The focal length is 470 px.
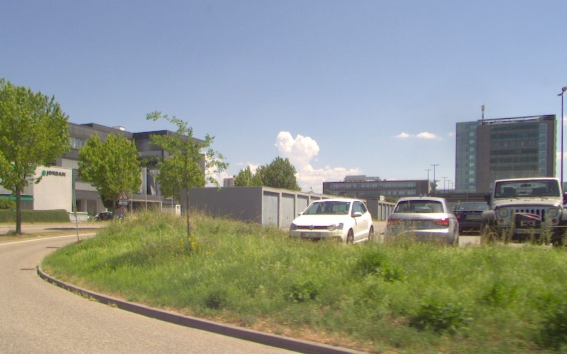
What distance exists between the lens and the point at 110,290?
30.4 ft

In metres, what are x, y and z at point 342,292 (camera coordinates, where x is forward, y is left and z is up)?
(7.27, -0.92, -1.75)

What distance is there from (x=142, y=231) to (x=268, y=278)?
34.7 ft

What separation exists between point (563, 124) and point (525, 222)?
110 feet

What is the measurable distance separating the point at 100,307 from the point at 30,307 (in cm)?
124

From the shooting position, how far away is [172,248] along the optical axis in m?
11.7

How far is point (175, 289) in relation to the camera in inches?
329

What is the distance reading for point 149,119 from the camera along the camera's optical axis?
12.6 m

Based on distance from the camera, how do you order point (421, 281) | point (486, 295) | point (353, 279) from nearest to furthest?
point (486, 295), point (421, 281), point (353, 279)

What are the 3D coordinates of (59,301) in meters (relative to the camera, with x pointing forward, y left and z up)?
(8.71, 4.42, -2.35)

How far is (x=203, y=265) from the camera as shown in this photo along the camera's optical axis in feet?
33.5

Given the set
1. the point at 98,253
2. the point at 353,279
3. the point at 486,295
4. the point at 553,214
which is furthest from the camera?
the point at 98,253

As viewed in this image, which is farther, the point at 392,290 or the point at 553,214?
the point at 553,214

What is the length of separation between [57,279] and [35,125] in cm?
2101

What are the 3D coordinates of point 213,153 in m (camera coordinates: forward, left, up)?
(12.25, 1.86, 0.58)

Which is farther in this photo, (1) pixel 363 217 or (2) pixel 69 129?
(2) pixel 69 129

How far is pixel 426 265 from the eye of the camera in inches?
334

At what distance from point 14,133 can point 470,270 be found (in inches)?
1126

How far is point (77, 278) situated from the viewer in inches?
420

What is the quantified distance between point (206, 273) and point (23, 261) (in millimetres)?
11232

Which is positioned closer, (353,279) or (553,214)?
(353,279)

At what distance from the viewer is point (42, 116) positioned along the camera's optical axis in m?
30.7

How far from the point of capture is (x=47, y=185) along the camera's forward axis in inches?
2221
